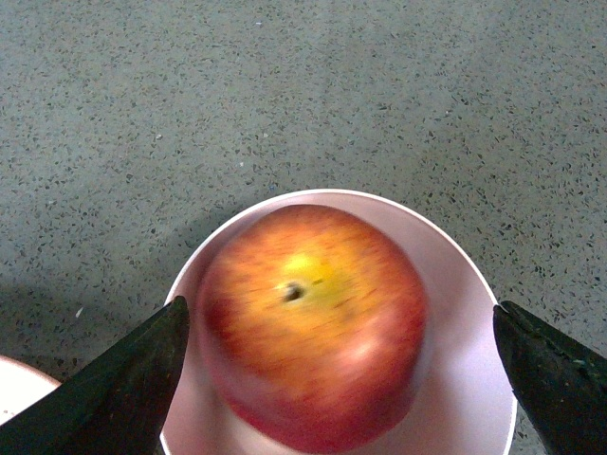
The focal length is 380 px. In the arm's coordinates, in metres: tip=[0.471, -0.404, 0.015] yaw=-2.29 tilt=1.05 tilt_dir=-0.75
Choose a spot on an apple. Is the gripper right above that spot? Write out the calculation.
Apple: at (310, 310)
Where the gripper would land: (336, 312)
Offset right in the picture ≈ -0.008 m
Offset up in the picture ≈ -0.002 m
Picture right, in the arm's axes = (cos(yaw), sin(yaw)) = (cos(-2.29), sin(-2.29)) = (-0.659, -0.752)
Picture up, in the arm's axes = (-sin(yaw), cos(yaw)) = (0.752, -0.659)
Move = offset right · picture right + offset up · picture up = -0.008 · (-0.659, -0.752) + (-0.002) · (0.752, -0.659) = (0.004, 0.007) m
Goal = tip + move = (0.471, -0.404) + (0.004, 0.007) = (0.475, -0.397) m
Distance to move = √(0.004² + 0.007²) = 0.008 m
Lined up (within 0.02 m)? 0.008 < 0.02, so yes
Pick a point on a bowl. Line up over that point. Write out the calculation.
Bowl: at (456, 408)
Where the gripper would land: (336, 312)
Offset right in the picture ≈ 0.040 m
Offset up in the picture ≈ -0.021 m
Picture right, in the arm's axes = (cos(yaw), sin(yaw)) = (cos(-2.29), sin(-2.29)) = (-0.659, -0.752)
Picture up, in the arm's axes = (-sin(yaw), cos(yaw)) = (0.752, -0.659)
Move = offset right · picture right + offset up · picture up = 0.040 · (-0.659, -0.752) + (-0.021) · (0.752, -0.659) = (-0.042, -0.016) m
Goal = tip + move = (0.471, -0.404) + (-0.042, -0.016) = (0.429, -0.420) m
Distance to move = √((-0.042)² + (-0.016)²) = 0.045 m
Lined up before the move (within 0.02 m)? 0.045 ≥ 0.02, so no
